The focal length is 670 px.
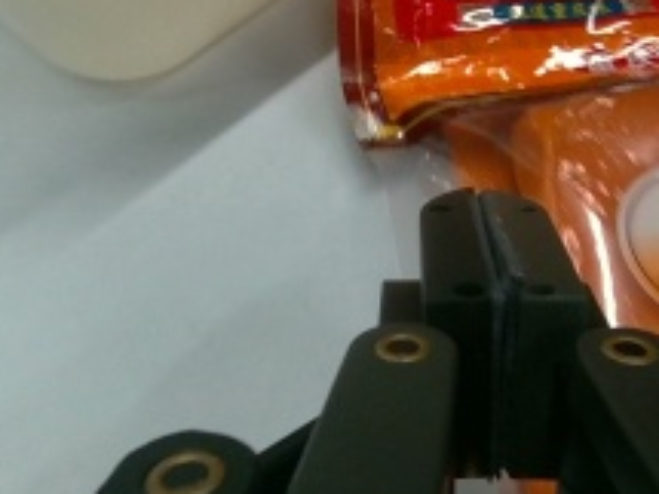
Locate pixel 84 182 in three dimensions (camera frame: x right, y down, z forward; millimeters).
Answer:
(-53, -14, 157)

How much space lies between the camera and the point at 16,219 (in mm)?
153

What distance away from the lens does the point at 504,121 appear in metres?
0.137

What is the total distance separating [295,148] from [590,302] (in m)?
0.092

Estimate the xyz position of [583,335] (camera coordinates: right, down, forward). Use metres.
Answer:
(0.030, 0.010, 0.075)

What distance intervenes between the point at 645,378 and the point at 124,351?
10.2 centimetres

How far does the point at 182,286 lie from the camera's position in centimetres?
14.3

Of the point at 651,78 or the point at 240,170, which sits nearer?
the point at 651,78

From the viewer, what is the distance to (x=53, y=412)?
13.2 centimetres

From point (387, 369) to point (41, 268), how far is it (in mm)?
100

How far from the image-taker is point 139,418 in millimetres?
130

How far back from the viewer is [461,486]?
11.5cm

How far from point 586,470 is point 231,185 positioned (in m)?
0.104

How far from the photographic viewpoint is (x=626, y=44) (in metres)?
0.139

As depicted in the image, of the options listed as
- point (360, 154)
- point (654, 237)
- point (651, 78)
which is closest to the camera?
point (654, 237)

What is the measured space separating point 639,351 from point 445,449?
0.029 m

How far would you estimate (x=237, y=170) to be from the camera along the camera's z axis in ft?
0.511

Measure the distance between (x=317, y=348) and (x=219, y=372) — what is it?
0.063 feet

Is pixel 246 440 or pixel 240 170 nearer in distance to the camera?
pixel 246 440

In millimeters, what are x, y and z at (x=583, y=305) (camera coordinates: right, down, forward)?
(31, 7, 78)

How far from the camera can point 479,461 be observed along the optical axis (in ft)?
0.268

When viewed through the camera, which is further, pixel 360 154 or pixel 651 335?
pixel 360 154

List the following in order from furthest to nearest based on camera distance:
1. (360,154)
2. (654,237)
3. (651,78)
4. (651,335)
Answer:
1. (360,154)
2. (651,78)
3. (654,237)
4. (651,335)
